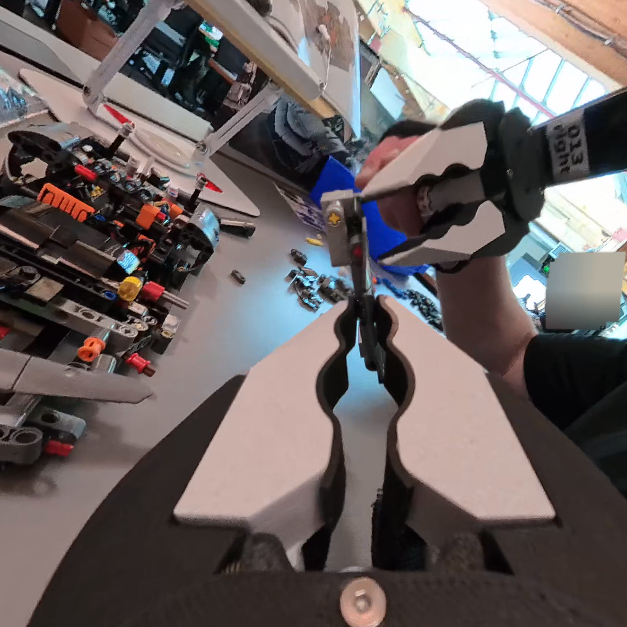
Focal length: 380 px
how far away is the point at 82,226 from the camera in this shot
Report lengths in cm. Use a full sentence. The camera sees the point at 82,226 at a depth of 20.3 cm.
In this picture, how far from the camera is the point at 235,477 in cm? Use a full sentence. In this image, the depth of the point at 235,477 is roughly 7.0 cm.
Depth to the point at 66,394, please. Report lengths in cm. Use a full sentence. The camera is separated from the point at 66,394 by 13.7 cm.
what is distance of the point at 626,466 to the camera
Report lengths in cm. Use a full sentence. Measured from the camera, the point at 626,466 is 23.9 cm away.
